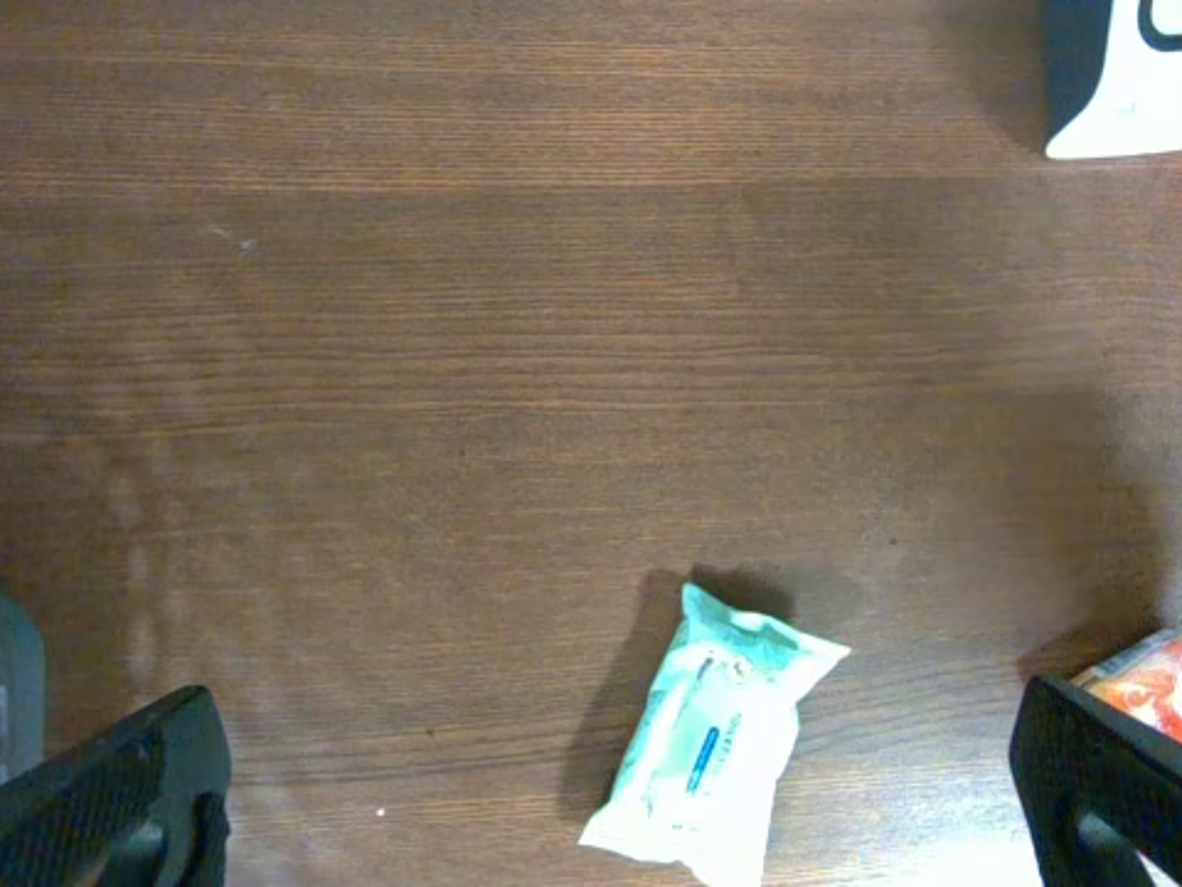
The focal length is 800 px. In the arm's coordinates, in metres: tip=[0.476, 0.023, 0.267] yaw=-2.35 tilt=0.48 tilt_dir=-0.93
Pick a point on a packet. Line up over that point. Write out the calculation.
Packet: at (685, 814)
Going straight down, the gripper lands at: (577, 526)
Gap right in the image: about 0.047 m
Gap up in the image: about -0.123 m
Image right, in the arm's axes = (cos(yaw), sin(yaw)) = (cos(-2.35), sin(-2.35)) = (-0.703, -0.711)
Image up, in the arm's axes = (-sin(yaw), cos(yaw)) = (0.711, -0.703)
Move = gap right * image right + gap up * image up = 0.047 * (-0.703, -0.711) + (-0.123) * (0.711, -0.703) = (-0.120, 0.053) m
Target = tip + move = (0.476, 0.023) + (-0.120, 0.053) = (0.356, 0.076) m
Length of the move = sqrt((-0.120)^2 + 0.053^2) = 0.131 m
Lined up already (within 0.02 m)? 0.131 >= 0.02, so no
